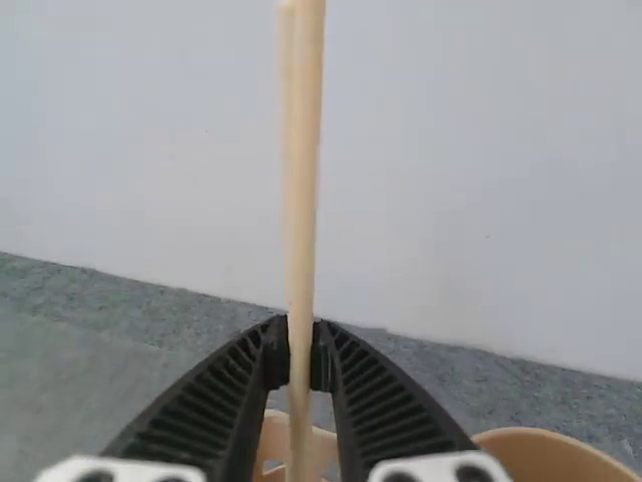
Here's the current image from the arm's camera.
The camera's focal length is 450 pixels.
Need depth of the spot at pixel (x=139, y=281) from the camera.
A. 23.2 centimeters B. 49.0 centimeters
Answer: B
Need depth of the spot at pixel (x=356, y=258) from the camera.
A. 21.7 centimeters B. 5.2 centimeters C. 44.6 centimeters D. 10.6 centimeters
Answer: C
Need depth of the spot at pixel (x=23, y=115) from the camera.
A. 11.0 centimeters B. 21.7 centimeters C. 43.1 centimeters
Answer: C
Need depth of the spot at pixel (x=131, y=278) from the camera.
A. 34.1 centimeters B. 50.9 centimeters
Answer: B
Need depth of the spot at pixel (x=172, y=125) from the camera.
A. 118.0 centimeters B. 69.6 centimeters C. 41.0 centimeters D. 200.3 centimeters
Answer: C
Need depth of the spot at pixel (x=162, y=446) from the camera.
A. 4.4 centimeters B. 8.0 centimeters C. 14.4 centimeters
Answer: B
